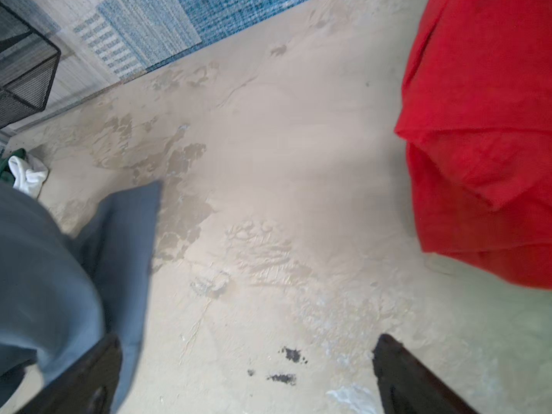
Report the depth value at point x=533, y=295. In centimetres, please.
18.1 centimetres
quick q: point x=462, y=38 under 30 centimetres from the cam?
Yes
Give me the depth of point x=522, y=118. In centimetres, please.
11.4 centimetres
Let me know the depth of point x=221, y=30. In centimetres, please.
41.6 centimetres
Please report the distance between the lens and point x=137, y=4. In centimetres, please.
37.6 centimetres
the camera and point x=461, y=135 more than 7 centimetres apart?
Yes
